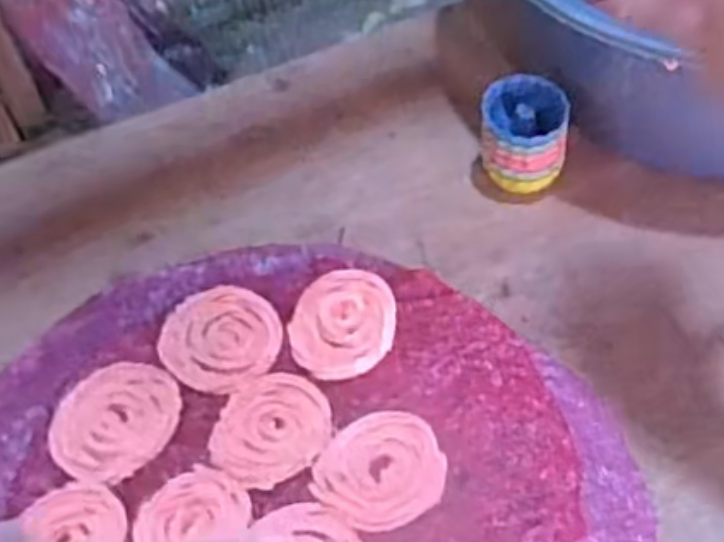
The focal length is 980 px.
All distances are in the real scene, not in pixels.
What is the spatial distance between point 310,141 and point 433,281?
0.18 m

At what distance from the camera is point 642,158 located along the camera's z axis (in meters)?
0.73

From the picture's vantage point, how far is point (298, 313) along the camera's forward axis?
68.8cm

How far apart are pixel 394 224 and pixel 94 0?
0.37 metres

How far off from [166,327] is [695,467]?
14.23 inches

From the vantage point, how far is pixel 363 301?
685 millimetres

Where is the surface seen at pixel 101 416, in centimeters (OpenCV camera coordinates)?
(-16.1, 9.1, 66.8)

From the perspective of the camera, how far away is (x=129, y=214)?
2.516 feet

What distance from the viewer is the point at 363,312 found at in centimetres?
67.9

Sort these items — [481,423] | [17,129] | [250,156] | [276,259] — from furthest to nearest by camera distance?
[17,129]
[250,156]
[276,259]
[481,423]

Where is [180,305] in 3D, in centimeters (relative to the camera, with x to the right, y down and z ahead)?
(-12.0, 2.2, 70.4)

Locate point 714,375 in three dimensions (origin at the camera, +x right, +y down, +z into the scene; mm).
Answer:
(237, 71, 639)

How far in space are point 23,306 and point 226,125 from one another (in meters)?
0.21

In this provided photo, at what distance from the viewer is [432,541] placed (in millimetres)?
592

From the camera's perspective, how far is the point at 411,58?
840mm

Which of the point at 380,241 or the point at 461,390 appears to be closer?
the point at 461,390

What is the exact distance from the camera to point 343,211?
0.76m

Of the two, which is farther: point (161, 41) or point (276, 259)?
point (161, 41)

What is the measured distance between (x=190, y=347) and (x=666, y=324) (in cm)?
32.4

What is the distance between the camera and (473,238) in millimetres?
725

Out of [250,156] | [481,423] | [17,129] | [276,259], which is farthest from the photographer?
[17,129]

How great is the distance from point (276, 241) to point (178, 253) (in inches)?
2.70
